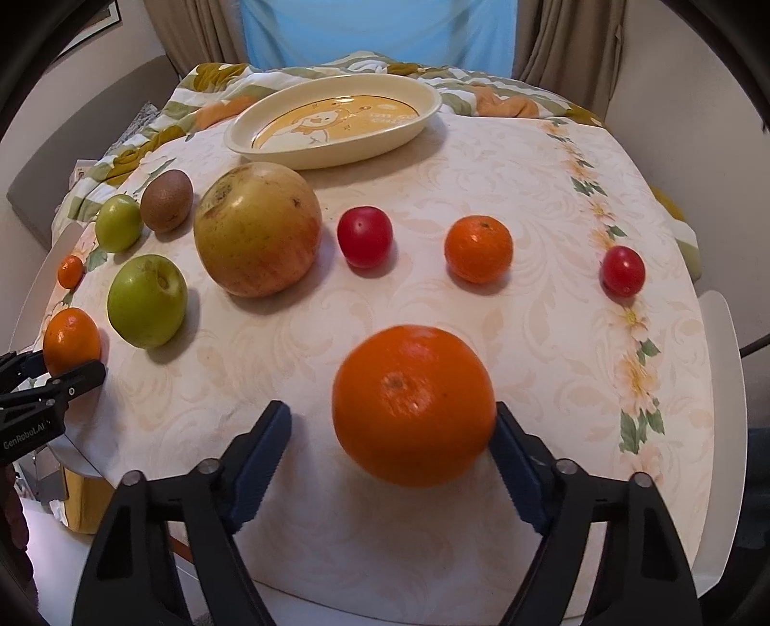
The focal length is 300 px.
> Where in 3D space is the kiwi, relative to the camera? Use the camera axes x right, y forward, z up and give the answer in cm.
(-17.0, 16.5, 10.1)
